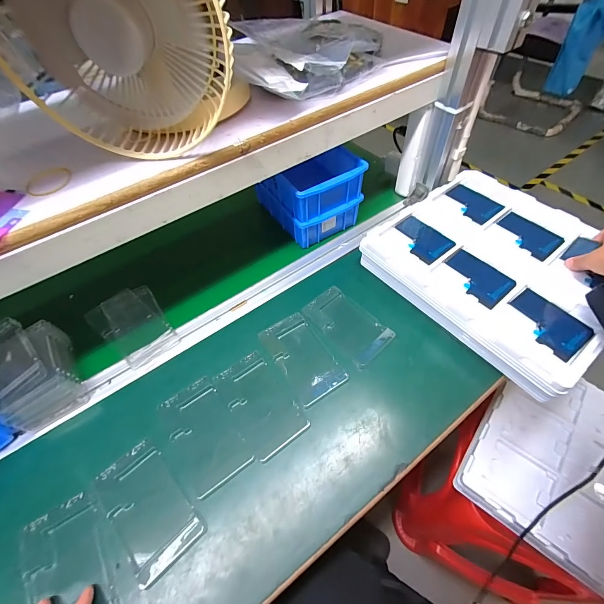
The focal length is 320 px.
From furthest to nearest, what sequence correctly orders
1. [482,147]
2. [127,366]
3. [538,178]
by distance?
1. [482,147]
2. [538,178]
3. [127,366]

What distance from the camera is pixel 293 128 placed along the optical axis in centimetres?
37.7

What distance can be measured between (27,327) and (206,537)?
14.30 inches

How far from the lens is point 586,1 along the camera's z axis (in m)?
1.590

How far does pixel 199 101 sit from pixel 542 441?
0.750 m

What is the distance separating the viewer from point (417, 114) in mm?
520

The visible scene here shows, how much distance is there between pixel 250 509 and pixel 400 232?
1.396ft

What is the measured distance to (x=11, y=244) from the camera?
27.6cm

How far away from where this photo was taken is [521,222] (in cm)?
50.7

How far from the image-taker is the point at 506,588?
751mm

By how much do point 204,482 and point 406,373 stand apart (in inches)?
11.11

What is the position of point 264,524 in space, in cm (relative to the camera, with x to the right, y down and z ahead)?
(-3.9, 23.5, 33.5)

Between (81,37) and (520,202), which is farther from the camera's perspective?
(520,202)

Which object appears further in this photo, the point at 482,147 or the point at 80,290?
the point at 482,147

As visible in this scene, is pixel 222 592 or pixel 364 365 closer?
pixel 222 592

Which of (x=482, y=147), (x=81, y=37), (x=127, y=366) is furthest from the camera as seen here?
(x=482, y=147)

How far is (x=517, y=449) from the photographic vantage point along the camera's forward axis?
565 millimetres

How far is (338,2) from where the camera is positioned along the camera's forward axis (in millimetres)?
2068

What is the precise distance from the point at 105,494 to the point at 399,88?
0.621m

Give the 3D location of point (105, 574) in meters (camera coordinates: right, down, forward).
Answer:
(-0.193, 0.268, 0.312)

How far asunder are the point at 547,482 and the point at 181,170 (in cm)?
72.6

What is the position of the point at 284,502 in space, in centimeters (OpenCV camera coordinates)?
(-1.9, 21.9, 34.6)

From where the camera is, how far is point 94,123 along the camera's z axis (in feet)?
1.073
